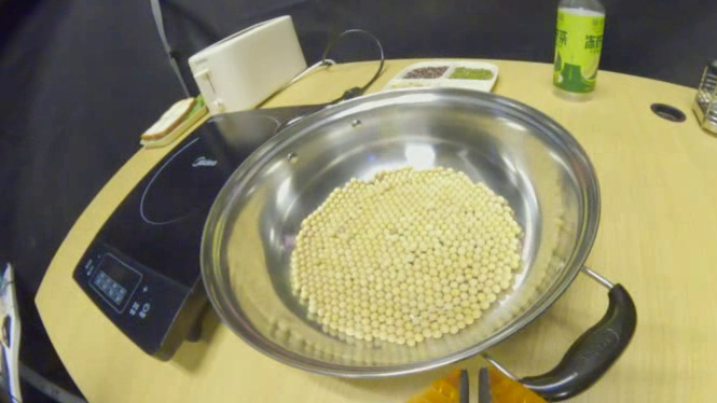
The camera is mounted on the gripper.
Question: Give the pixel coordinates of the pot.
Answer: (401, 231)

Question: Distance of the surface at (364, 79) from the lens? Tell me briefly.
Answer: That's 62.5 cm.

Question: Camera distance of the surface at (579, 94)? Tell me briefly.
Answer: 38.6 cm from the camera.

